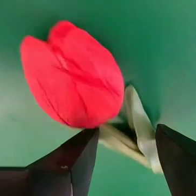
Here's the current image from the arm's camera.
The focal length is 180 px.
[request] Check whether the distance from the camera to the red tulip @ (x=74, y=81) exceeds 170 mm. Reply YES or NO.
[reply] NO
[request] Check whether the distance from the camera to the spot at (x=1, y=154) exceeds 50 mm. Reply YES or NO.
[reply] YES
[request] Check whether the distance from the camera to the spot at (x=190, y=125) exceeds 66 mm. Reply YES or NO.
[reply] YES
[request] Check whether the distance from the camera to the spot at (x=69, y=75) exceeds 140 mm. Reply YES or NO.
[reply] NO
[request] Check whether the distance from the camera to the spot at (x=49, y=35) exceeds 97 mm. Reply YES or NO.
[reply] NO
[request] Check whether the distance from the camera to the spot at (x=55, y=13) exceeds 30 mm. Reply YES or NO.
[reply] YES
